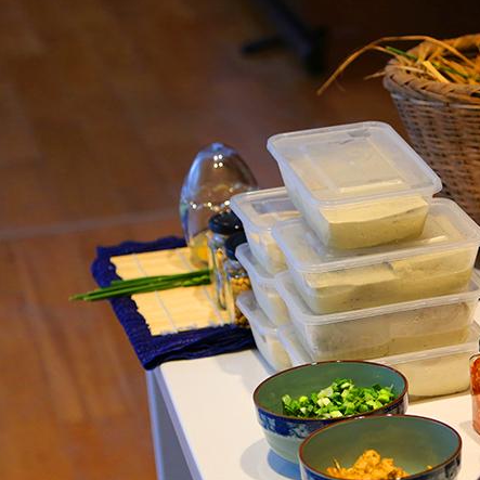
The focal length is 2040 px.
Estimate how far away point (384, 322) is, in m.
1.777
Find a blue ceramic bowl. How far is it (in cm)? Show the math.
Location: (315, 381)
Endpoints: (258, 418), (400, 373)
Apparent size = sqrt((400 - 258)^2 + (418 - 373)^2) = 149 px
Actual size ≈ 12.4 cm
Depth = focal length * actual size / apparent size = 2040 * 12.4 / 149 = 169.8 cm
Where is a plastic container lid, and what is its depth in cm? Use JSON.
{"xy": [333, 259], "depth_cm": 175.7}
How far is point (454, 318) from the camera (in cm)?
179.7
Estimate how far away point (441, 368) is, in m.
1.781
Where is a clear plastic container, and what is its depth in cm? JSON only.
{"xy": [384, 262], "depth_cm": 176.7}
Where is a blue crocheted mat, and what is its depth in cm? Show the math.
Location: (163, 341)
Endpoints: (95, 257), (215, 354)
Apparent size = sqrt((215 - 95)^2 + (354 - 257)^2) = 154 px
Actual size ≈ 14.6 cm
Depth = focal length * actual size / apparent size = 2040 * 14.6 / 154 = 193.4 cm
